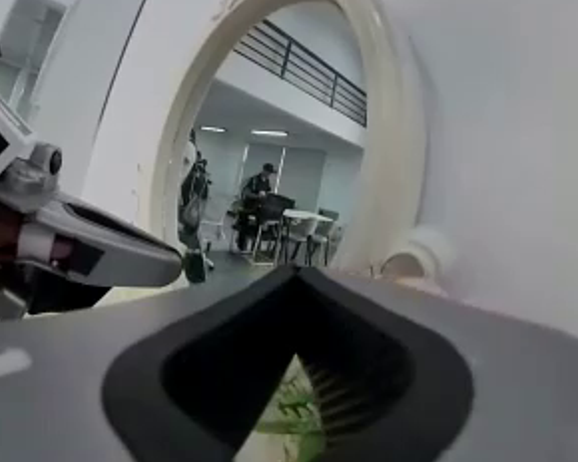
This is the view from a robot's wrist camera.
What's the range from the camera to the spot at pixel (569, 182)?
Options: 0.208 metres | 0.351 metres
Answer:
0.208 metres
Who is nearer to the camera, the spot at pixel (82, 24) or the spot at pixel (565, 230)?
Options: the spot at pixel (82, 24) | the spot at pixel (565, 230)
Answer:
the spot at pixel (565, 230)
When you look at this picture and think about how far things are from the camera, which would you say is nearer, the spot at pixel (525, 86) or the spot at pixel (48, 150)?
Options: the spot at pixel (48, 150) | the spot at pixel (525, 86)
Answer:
the spot at pixel (48, 150)
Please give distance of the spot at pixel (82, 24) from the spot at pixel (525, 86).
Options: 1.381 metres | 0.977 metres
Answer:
1.381 metres
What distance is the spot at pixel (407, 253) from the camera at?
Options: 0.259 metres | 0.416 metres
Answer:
0.259 metres
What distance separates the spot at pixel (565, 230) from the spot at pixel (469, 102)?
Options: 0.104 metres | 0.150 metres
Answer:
0.150 metres
